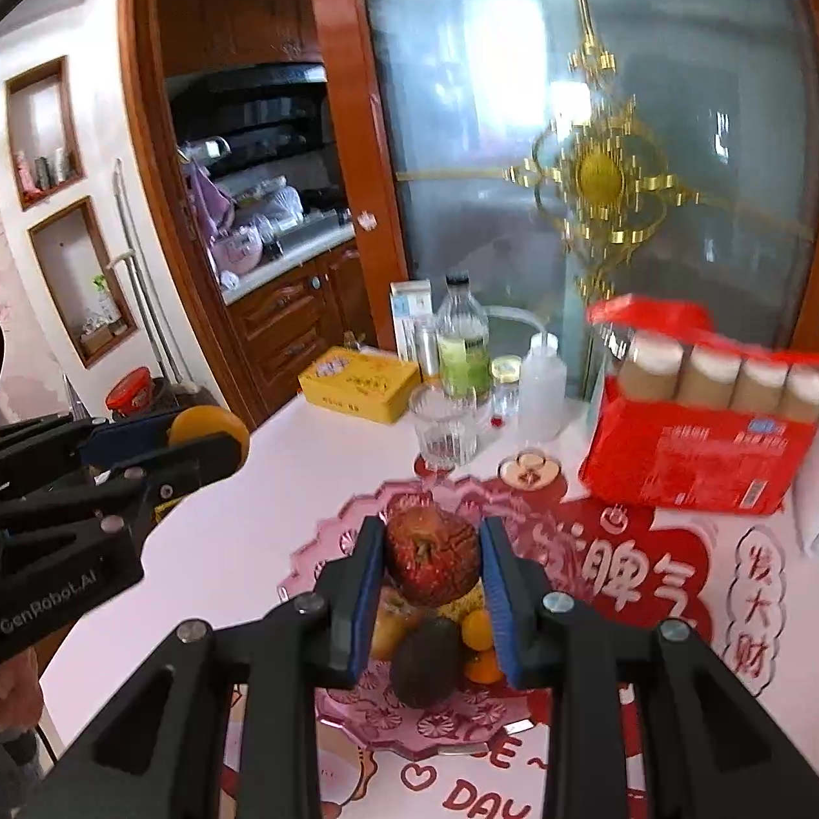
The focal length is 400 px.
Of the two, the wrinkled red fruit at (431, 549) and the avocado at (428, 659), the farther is the avocado.
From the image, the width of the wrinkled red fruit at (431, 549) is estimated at 3cm.
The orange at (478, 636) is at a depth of 28cm.
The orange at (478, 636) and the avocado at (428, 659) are 4cm apart.
